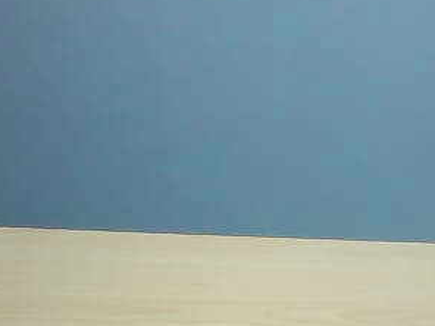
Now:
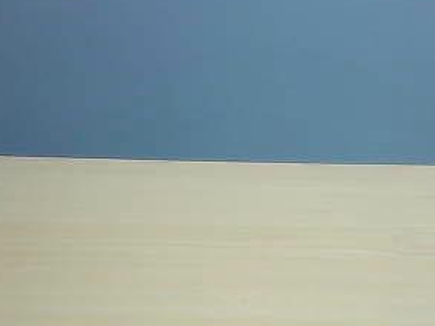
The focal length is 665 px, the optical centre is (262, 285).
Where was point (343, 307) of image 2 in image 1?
out of view
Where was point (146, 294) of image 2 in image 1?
out of view
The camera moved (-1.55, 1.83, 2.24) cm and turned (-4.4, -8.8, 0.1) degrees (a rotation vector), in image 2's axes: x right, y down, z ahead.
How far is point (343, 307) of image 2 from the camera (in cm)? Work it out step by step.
Same point in image 1: out of view, so can't triangulate
Depth: about 45.0 cm
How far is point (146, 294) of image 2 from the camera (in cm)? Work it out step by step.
Same point in image 1: out of view, so can't triangulate
Depth: about 46.4 cm
